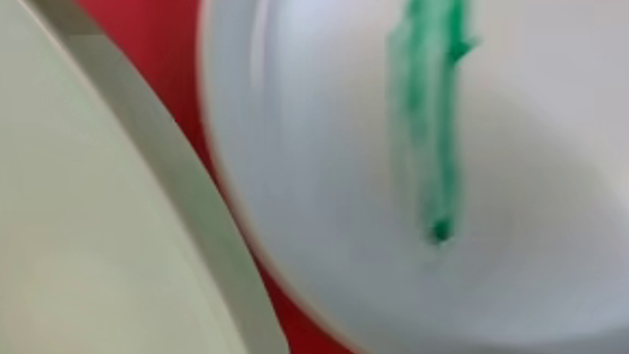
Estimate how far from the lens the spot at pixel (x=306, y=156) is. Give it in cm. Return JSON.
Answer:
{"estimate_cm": 19.7}
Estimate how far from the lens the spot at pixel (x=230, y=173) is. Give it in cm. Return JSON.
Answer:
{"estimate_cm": 19.4}
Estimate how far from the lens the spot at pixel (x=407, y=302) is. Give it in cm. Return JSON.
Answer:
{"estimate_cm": 19.6}
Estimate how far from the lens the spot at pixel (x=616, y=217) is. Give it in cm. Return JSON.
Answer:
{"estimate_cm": 19.2}
